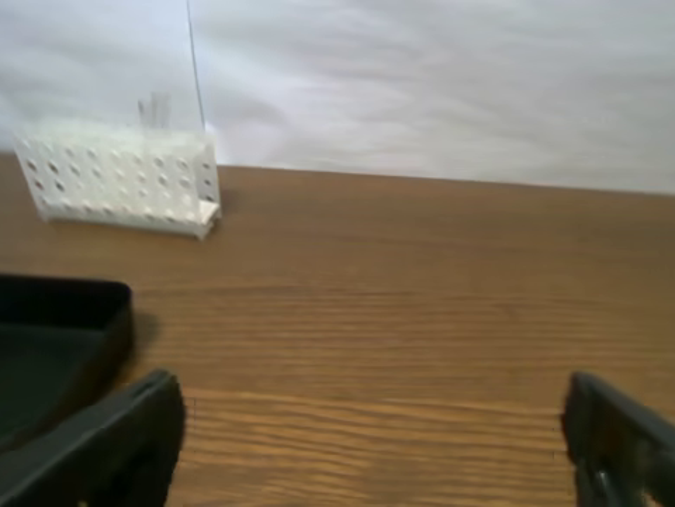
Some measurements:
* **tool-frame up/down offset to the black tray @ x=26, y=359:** 13.8 centimeters down.
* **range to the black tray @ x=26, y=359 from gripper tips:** 32.6 centimeters.
